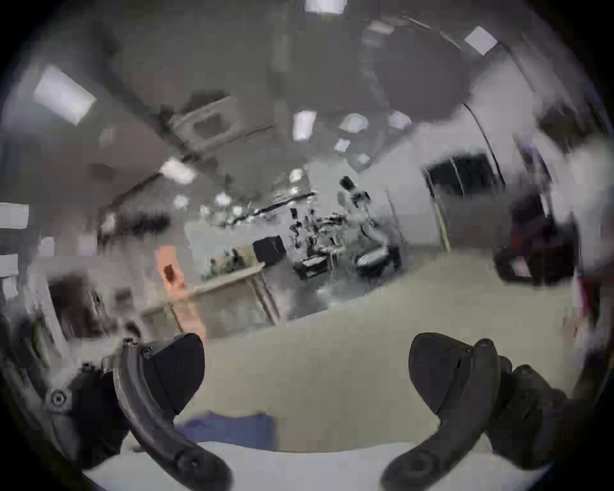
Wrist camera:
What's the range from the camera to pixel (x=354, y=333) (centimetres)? 71.6
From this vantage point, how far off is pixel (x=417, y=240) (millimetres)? 2917
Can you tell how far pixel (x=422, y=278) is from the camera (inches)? 37.8
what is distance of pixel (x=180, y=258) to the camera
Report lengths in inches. 238.3
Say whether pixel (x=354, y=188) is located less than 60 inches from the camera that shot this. no
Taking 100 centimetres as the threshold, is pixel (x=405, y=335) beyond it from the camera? no
